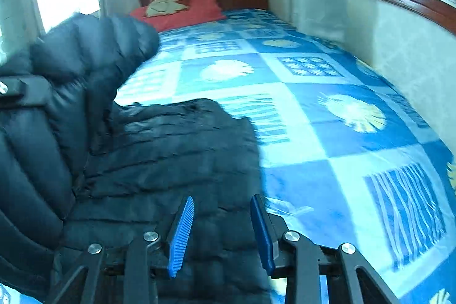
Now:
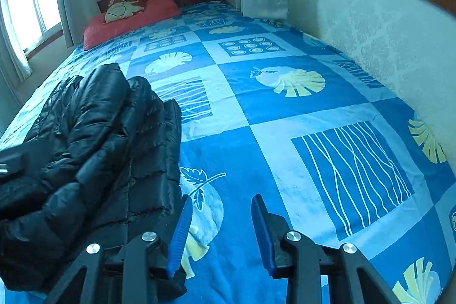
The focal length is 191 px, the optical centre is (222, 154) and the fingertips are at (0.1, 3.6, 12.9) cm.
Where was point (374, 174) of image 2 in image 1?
[421, 214]
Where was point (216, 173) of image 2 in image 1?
[302, 206]
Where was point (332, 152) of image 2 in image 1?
[393, 192]
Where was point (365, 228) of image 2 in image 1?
[411, 263]
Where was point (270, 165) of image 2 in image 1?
[348, 202]
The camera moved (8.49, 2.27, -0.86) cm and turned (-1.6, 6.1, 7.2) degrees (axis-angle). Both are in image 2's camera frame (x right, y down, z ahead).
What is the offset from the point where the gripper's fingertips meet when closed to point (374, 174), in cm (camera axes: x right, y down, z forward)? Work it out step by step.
Same point in image 1: (421, 214)
Lens distortion: too large to triangulate
Depth by eye: about 19.0 cm
Right of the camera: about 19.8 cm
Down from the camera: about 2.6 cm
Offset = (right, down, depth) - fingertips = (19.8, 2.6, 19.0) - (0.1, 3.6, 12.9) = (19.7, -1.0, 6.1) cm
Is that point where the fingertips would close? no
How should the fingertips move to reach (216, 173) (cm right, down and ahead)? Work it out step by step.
Same point in image 1: (302, 206)
Lens distortion: too large to triangulate
Depth by eye: about 22.5 cm
Right of the camera = (x - centre x) * depth / focal length = (216 - 222) * 22.5 / 191 = -0.7 cm
Down from the camera = (y - centre y) * depth / focal length = (173 - 154) * 22.5 / 191 = 2.2 cm
Offset = (right, down, depth) - fingertips = (-0.7, 2.2, 22.5) - (0.1, 3.6, 12.9) = (-0.8, -1.4, 9.6) cm
Is that point where the fingertips would close? no
